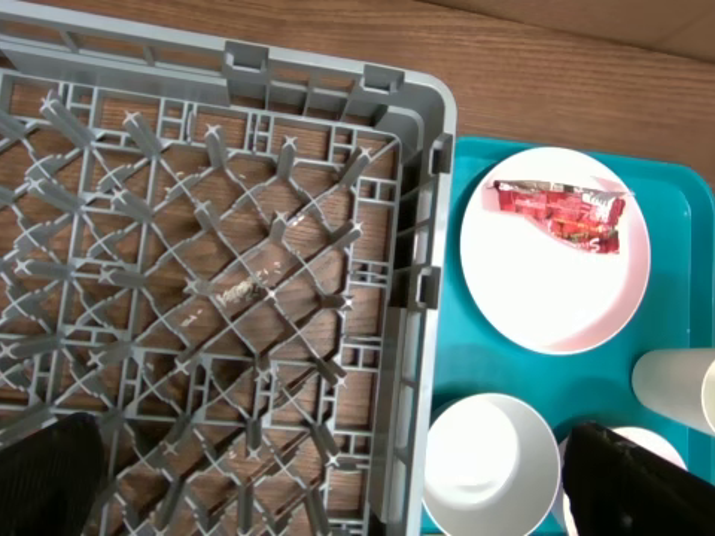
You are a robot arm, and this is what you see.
Taking the point where the gripper's fingers meet when closed as the origin, give the x, y, z location of the red wrapper in metres along the camera axes, x forward, y right, z down.
(0.339, 0.216, -0.086)
